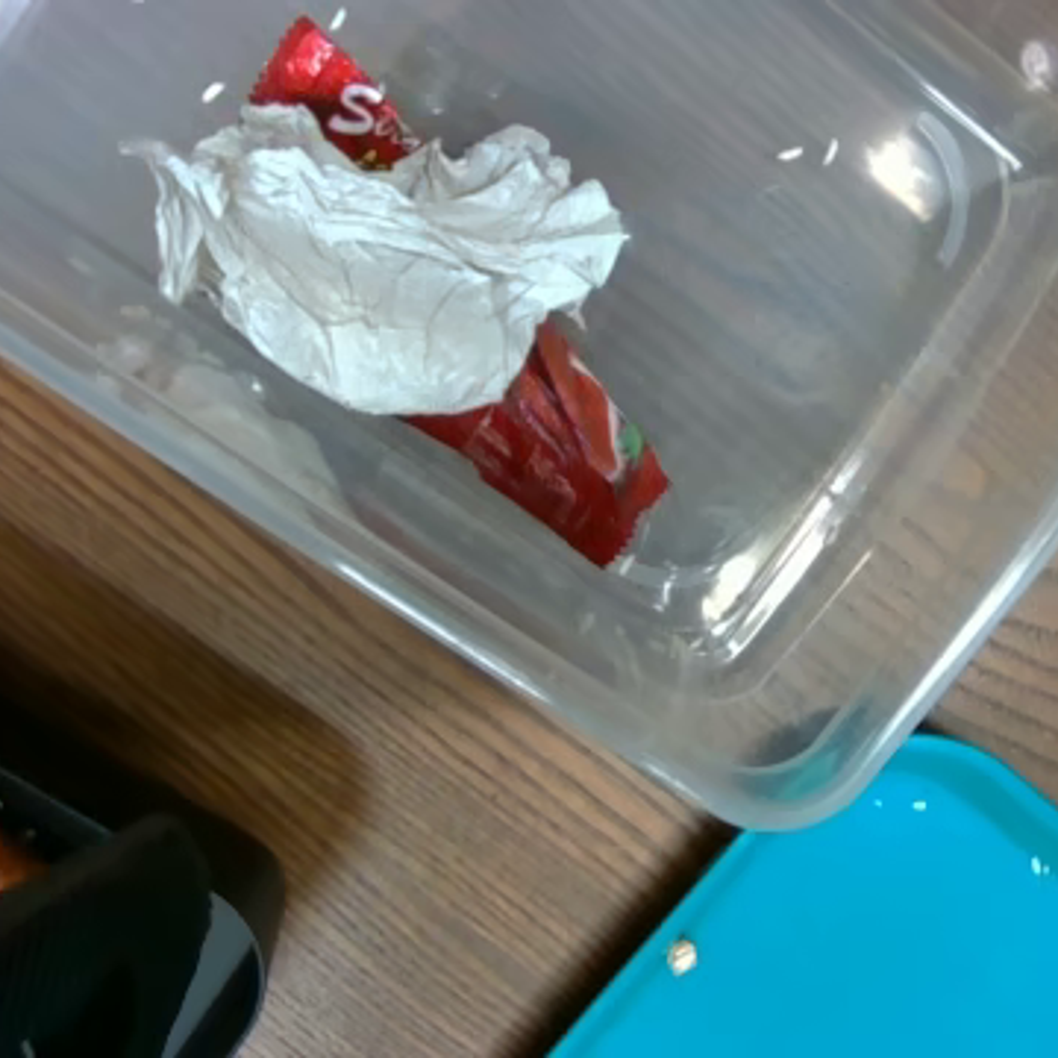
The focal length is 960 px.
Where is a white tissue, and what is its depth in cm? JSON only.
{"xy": [398, 274], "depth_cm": 20.0}
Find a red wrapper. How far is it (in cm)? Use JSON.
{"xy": [553, 445], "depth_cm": 22.8}
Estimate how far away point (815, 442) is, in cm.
26.4
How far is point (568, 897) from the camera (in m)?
0.27
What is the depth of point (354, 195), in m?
0.19
